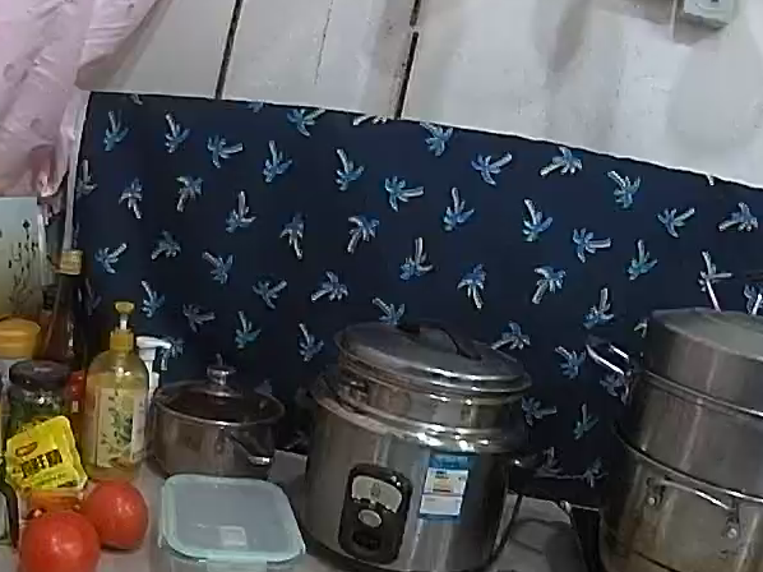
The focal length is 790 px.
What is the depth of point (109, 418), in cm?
92.0
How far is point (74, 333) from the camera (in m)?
0.958
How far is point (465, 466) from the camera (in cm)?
84.9
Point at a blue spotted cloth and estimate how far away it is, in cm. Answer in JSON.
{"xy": [251, 229], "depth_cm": 108.1}
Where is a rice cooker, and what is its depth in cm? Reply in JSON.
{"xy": [414, 407], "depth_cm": 83.5}
